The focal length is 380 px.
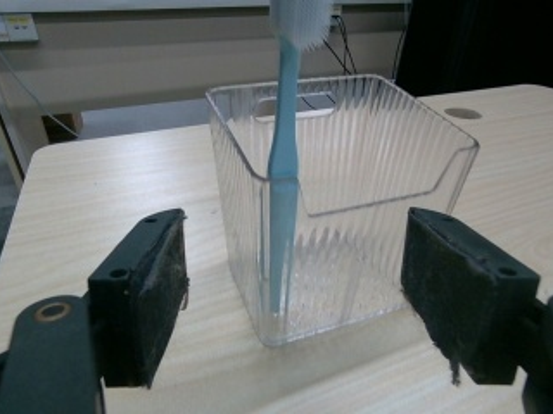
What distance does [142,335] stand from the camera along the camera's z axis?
71 mm

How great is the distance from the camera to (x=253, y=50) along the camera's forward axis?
1623 millimetres

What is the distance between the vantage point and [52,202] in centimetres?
31.6

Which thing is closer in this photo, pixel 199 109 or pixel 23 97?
pixel 23 97

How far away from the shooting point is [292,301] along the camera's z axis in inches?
7.22

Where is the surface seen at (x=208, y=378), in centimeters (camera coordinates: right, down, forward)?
(-3.4, 8.5, 18.3)

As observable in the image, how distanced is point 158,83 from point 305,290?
1541 millimetres

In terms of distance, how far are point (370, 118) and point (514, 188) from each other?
0.667 feet

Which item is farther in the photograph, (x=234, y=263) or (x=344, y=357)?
(x=234, y=263)

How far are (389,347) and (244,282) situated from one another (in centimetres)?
8.6

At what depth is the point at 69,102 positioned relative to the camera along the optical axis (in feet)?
4.684

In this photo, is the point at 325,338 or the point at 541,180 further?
the point at 541,180

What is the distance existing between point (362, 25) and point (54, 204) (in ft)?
5.761

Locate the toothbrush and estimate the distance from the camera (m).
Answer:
(286, 163), 0.139 m

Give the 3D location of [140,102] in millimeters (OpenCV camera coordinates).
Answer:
(-565, -435, 1542)

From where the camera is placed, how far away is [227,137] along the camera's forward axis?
167 millimetres

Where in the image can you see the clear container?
(349, 207)

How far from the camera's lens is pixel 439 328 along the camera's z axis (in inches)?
3.42

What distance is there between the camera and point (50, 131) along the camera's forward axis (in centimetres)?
198.8
